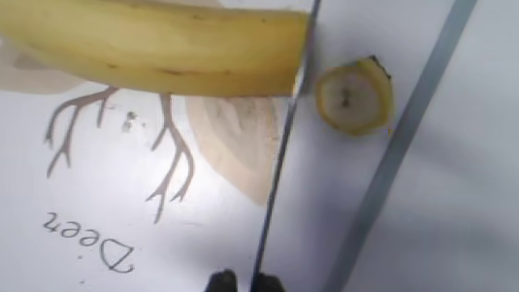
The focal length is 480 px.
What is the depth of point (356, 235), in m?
0.221
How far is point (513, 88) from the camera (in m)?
0.208
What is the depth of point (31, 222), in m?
0.232
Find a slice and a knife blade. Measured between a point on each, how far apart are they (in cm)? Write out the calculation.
Slice: at (353, 96), depth ≈ 21.1 cm
Knife blade: at (281, 156), depth ≈ 21.8 cm
Difference across the image ≈ 4.0 cm
Depth difference = 21.8 − 21.1 = 0.7 cm
Straight-line distance = √(difference across the image² + depth difference²) = √(4.0² + 0.7²) = 4.1 cm
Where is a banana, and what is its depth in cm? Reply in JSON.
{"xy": [126, 37], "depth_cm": 17.5}
